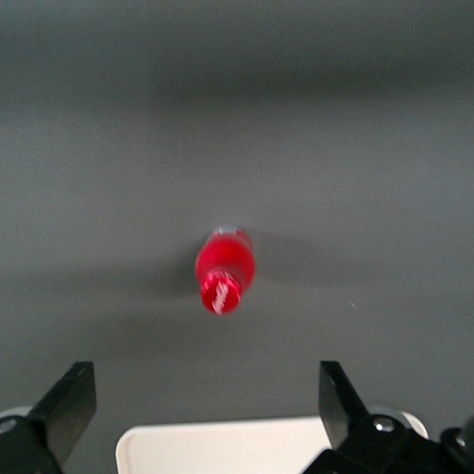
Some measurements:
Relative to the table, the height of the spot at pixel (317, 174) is 0.0 in.
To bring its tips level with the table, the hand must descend 10.8 in.
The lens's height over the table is 16.6 in.
